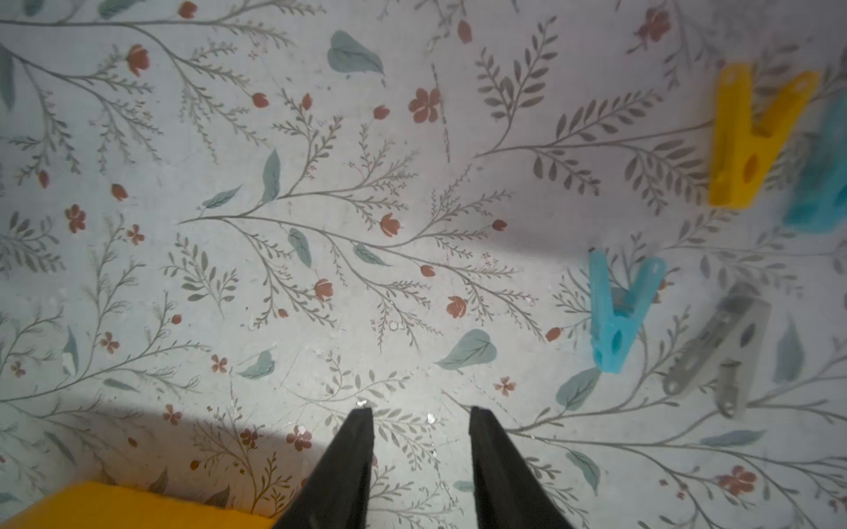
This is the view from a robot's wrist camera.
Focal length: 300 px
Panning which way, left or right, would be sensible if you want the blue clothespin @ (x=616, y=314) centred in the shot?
Right.
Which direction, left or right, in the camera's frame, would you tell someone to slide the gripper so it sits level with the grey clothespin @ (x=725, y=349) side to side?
Right.
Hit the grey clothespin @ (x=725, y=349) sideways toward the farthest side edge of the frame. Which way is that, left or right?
Left.
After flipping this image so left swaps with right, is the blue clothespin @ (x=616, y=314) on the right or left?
Left.
